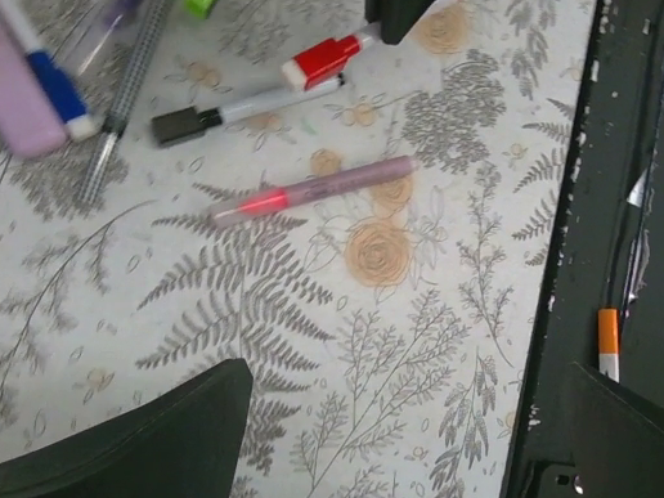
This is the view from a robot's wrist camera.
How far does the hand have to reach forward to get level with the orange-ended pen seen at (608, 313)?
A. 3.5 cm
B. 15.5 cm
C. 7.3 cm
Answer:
B
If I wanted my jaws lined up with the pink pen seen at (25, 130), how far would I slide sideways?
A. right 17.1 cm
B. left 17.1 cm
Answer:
B
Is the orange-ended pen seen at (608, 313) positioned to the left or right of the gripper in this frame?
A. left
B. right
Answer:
B
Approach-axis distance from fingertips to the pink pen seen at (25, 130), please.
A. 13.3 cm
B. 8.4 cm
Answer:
A
